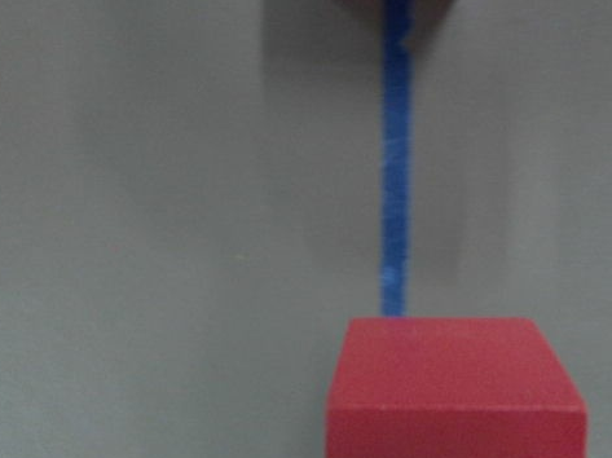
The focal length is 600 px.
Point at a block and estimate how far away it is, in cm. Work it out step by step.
Position in the image: (448, 405)
Endpoints: (327, 406), (584, 406)
Size in the image = 584 - 327 = 257 px
Actual size ~ 4.9 cm
Depth = focal length * actual size / size in the image = 600 * 4.9 / 257 = 11.4 cm
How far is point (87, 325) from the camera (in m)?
0.236
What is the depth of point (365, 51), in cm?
20.4
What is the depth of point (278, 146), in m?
0.213
